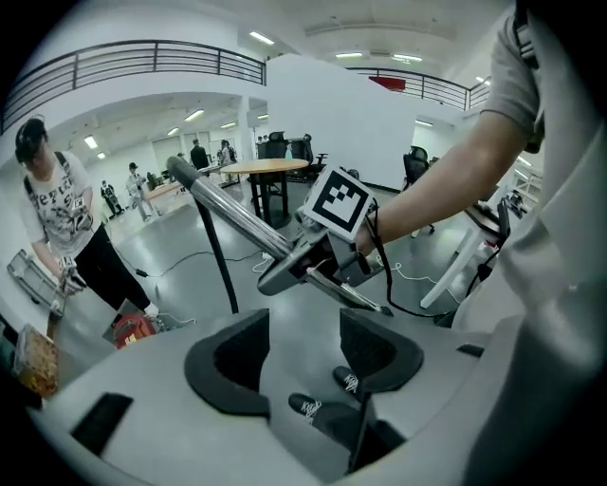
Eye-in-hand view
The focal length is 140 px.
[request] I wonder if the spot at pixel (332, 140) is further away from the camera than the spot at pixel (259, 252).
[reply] Yes.
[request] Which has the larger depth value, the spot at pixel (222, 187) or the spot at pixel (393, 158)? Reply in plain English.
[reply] My answer is the spot at pixel (222, 187).
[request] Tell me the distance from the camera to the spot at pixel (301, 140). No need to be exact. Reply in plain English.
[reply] Looks like 2.9 m.
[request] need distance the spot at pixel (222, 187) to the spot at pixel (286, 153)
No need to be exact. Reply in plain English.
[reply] Somewhere around 2.6 m.
